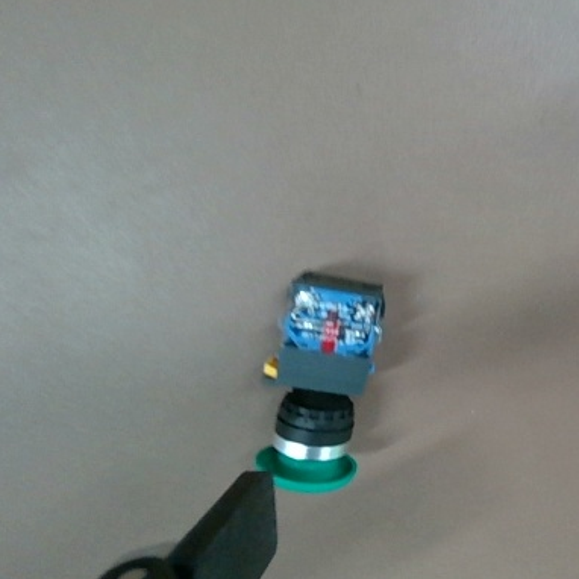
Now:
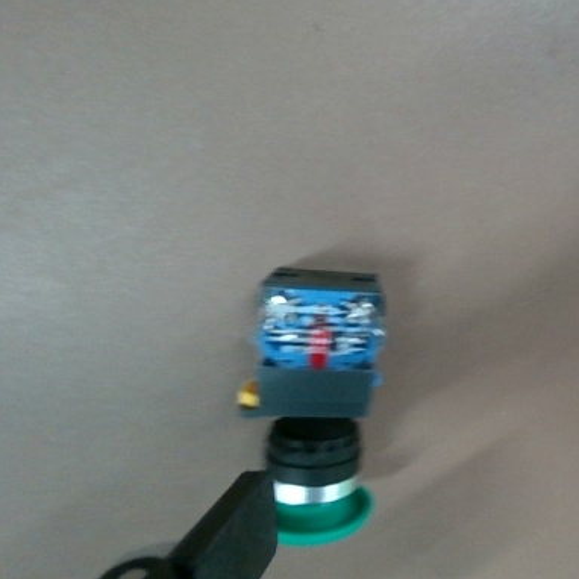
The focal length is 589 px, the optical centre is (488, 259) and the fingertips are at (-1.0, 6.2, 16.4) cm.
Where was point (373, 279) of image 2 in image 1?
[379, 288]
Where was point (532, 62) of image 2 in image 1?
[527, 130]
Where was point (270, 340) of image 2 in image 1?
[292, 326]
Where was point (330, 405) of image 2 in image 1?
[333, 383]
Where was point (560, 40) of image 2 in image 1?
[548, 113]
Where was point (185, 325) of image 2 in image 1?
[228, 307]
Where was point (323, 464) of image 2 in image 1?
[322, 429]
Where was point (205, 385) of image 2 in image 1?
[237, 357]
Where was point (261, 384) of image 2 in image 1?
[281, 360]
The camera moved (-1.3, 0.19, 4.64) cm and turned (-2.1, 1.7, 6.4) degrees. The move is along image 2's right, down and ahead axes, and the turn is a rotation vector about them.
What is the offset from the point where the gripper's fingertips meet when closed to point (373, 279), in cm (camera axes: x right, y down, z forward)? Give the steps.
Same point in image 1: (379, 288)
Lens distortion: small
With the camera's turn undone = (379, 288) rotated by (2.1, -1.7, -6.4) degrees = (364, 280)
Shift in x = 364 − 373 = -9 px, too small to triangulate
Estimated depth ≈ 18.5 cm
Right of the camera = (x − centre x) × depth / focal length = (373 − 488) × 18.5 / 589 = -3.6 cm
Down from the camera = (y − centre y) × depth / focal length = (279 − 259) × 18.5 / 589 = 0.6 cm
Offset = (right, down, depth) − fingertips = (-3.6, 0.6, 18.5) − (-1.0, 6.2, 16.4) = (-2.6, -5.6, 2.1) cm
If I closed now, would that point be between the fingertips? no
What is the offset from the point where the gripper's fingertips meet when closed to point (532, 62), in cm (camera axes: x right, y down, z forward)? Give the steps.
Same point in image 1: (527, 130)
Lens distortion: small
With the camera's turn undone = (527, 130) rotated by (2.1, -1.7, -6.4) degrees = (494, 105)
Shift in y = 105 − 62 = 43 px
Pixels from centre = 105 − 259 = -154 px
Depth = (focal length × move down − pixels from centre × move ahead) / shift = (589 × 0.19 − (-154) × 4.64) / 43 = (111.91 − (-714.56)) / 43 = 826.47 / 43 = 19.2 cm
Right of the camera = (x − centre x) × depth / focal length = (532 − 488) × 19.2 / 589 = 1.4 cm
Down from the camera = (y − centre y) × depth / focal length = (62 − 259) × 19.2 / 589 = -6.4 cm
Offset = (right, down, depth) − fingertips = (1.4, -6.4, 19.2) − (-1.0, 6.2, 16.4) = (2.4, -12.6, 2.8) cm
If I closed now, would that point be between the fingertips? no
